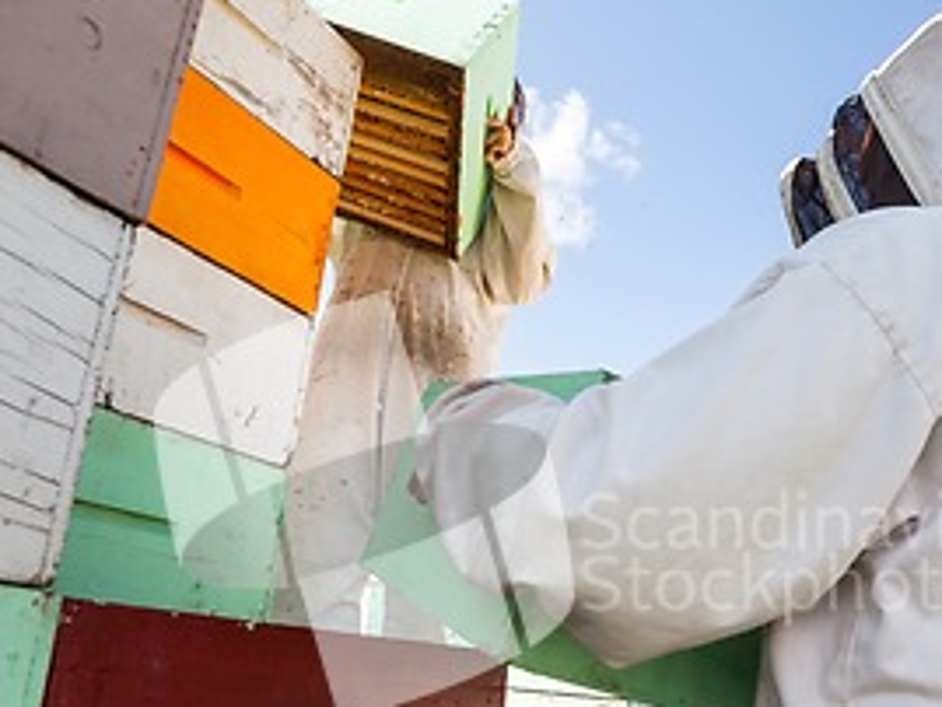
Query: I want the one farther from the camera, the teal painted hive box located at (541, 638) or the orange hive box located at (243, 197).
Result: The orange hive box
